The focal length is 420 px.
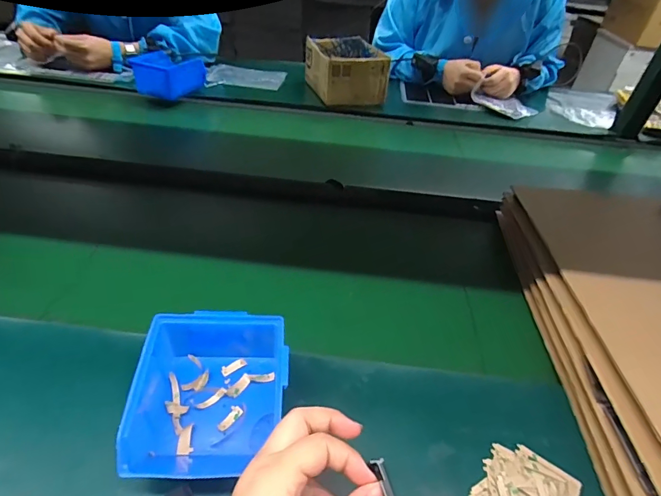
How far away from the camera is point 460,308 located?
53.6cm

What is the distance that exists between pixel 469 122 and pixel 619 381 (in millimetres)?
753

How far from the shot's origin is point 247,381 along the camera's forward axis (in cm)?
40.2

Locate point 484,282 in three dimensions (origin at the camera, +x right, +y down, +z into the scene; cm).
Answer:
(25.4, 5.7, 69.9)

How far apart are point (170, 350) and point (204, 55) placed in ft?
3.06

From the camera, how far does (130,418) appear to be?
1.031 ft

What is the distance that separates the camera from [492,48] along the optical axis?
1170 mm

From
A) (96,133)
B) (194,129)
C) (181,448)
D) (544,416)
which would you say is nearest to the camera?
(181,448)

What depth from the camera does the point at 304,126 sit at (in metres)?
0.88

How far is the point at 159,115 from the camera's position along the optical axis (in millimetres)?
926

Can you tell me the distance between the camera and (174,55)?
1.03 metres

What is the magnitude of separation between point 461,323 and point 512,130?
2.124 ft

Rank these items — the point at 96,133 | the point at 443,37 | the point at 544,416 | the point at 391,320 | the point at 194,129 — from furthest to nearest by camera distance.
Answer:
the point at 443,37 → the point at 96,133 → the point at 194,129 → the point at 391,320 → the point at 544,416

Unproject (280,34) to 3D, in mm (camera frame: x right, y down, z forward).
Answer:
(-318, -1346, 2600)

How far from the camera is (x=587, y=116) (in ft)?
3.56

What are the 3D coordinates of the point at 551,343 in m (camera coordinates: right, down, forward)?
(0.250, 0.108, 0.480)

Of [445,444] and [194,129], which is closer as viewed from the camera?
[445,444]

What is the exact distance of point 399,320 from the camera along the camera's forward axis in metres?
0.52

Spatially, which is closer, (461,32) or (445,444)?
(445,444)

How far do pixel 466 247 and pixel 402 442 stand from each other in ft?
1.32

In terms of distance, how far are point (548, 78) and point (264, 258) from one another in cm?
94.8

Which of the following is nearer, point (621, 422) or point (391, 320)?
point (621, 422)

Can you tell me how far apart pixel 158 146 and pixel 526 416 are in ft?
3.00
